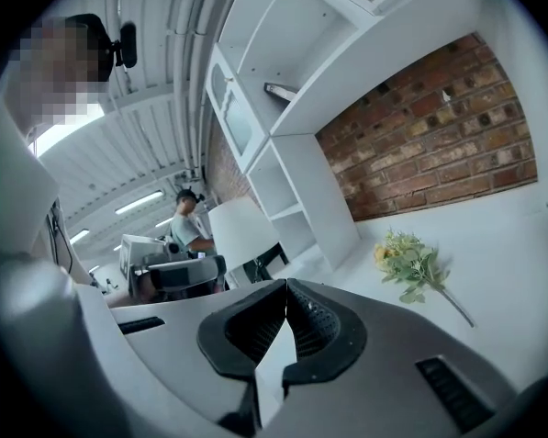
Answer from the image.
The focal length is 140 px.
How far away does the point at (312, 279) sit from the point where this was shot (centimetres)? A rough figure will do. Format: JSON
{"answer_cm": 47}
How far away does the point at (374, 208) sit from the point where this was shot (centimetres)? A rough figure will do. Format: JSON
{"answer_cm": 51}
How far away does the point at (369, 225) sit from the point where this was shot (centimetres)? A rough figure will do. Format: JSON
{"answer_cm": 49}
